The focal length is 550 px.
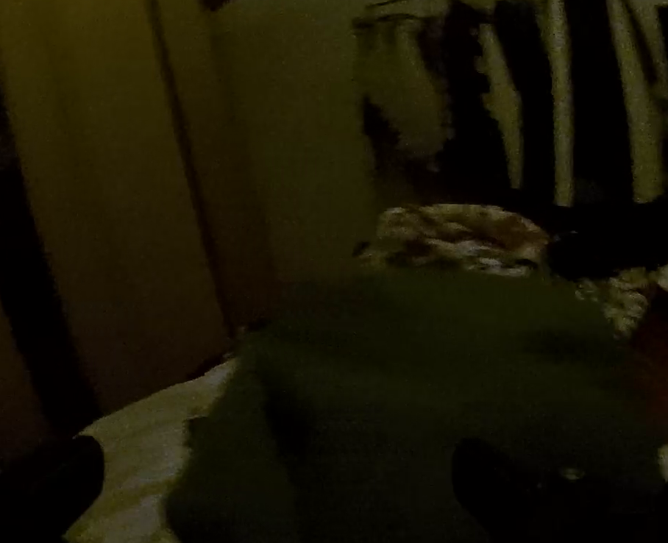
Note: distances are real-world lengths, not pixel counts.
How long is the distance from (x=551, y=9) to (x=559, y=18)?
5.2cm

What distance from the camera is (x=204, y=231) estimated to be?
207.7 centimetres

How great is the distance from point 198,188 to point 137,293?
497 millimetres

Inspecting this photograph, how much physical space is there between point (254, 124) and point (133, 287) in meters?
1.40

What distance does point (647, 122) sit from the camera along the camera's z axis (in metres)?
1.78

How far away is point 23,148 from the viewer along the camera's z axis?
4.597ft

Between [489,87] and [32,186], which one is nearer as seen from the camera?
[32,186]

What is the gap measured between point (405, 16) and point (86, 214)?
1535mm

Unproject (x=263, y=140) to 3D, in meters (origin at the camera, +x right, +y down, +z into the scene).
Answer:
(-0.368, -0.698, 2.829)

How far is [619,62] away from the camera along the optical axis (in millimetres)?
1772

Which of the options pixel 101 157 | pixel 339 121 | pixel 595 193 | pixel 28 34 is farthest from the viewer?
pixel 339 121

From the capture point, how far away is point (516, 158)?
2.03 m

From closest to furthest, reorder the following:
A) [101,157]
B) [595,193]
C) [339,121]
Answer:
[101,157] → [595,193] → [339,121]

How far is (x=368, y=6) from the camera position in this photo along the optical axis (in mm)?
2313

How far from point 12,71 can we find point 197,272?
989 mm

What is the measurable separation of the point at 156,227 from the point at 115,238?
172 mm

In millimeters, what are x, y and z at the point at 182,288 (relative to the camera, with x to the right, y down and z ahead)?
(-548, 57, 1918)

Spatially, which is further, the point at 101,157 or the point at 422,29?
the point at 422,29

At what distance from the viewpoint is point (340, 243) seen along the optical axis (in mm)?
2687

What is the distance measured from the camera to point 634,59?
1737mm

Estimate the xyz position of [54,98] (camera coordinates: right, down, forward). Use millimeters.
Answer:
(-851, -555, 1475)

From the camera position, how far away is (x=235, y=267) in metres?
2.24
